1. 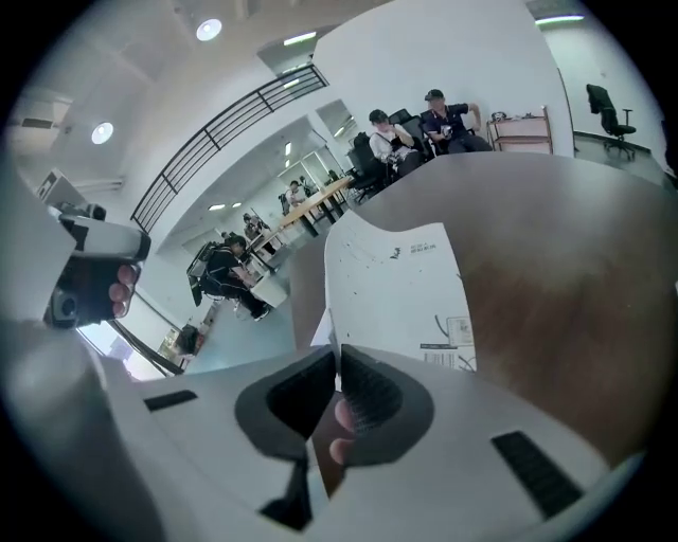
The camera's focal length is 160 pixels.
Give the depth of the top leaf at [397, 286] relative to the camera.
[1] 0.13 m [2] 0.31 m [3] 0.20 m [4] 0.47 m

[3]

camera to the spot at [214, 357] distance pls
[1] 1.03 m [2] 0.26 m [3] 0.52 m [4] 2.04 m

[4]

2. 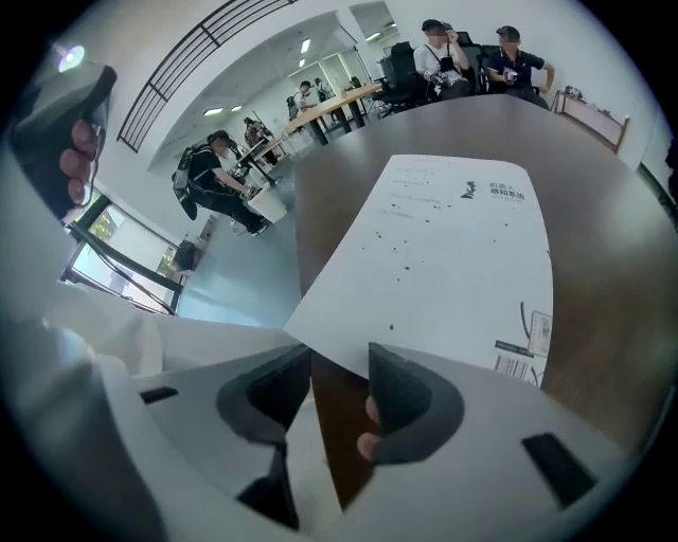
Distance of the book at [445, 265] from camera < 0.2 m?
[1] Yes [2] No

[1]

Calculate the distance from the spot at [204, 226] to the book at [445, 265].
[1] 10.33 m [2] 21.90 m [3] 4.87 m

[3]

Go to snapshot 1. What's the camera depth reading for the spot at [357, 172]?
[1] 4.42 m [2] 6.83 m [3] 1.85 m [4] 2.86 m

[4]

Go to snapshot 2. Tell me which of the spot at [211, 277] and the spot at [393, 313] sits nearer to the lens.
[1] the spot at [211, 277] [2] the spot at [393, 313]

[2]

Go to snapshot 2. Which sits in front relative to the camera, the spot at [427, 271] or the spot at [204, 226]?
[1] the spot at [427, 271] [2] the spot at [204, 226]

[1]

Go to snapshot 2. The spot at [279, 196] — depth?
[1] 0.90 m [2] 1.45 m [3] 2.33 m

[3]

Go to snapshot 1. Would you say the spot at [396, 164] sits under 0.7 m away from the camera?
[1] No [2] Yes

[1]

